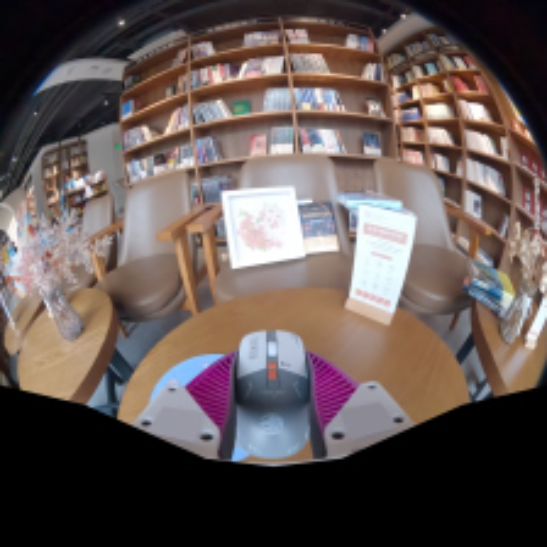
quick q: the spot at (x=318, y=323) under 280 mm from the cam? Return JSON.

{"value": false}

Looking at this photo, what's the depth of the spot at (x=426, y=130), in mm? Return JSON.

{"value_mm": 1746}

Which one is more distant from the lens: the spot at (x=409, y=140) or the spot at (x=362, y=240)? Return JSON.

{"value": "spot at (x=409, y=140)"}

From this vantage point, how far off is the spot at (x=120, y=291), in mm? Return JSON.

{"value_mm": 702}

What distance separates the spot at (x=213, y=150) from the camera, in mm? Return JSON.

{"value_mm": 1571}

What's the distance from my viewpoint to the spot at (x=304, y=450), in mm? Return JSON.

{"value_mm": 197}

Could you tell me how far apart the spot at (x=213, y=150) and the spot at (x=304, y=450) really are, in mm? Return JSON.

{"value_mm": 1958}

